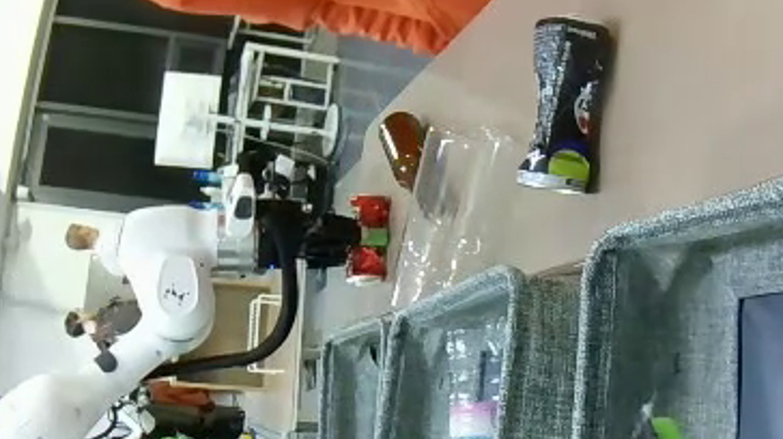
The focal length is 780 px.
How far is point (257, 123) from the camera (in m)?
5.062
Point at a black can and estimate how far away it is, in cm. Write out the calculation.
Location: (575, 48)
Edges: (555, 191), (576, 18)
Span in the image = sqrt((576 - 555)^2 + (191 - 18)^2) = 174 px
True span: about 12.7 cm
Depth = focal length * true span / span in the image = 780 * 12.7 / 174 = 56.9 cm
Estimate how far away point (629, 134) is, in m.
0.530
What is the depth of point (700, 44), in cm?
45.6
